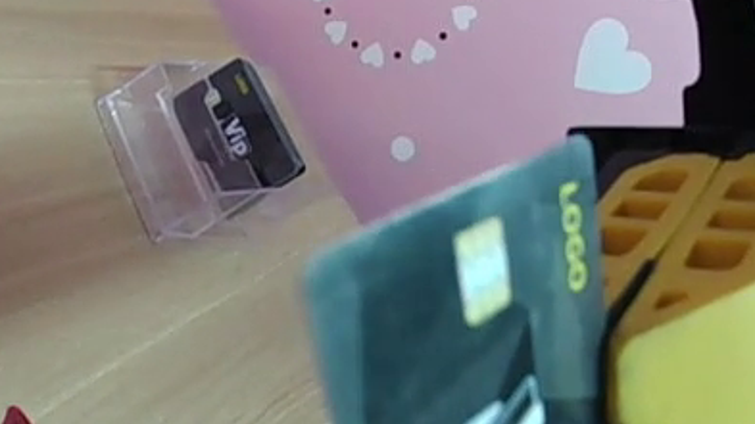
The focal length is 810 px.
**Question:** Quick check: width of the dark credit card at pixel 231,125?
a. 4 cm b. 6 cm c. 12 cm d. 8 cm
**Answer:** b

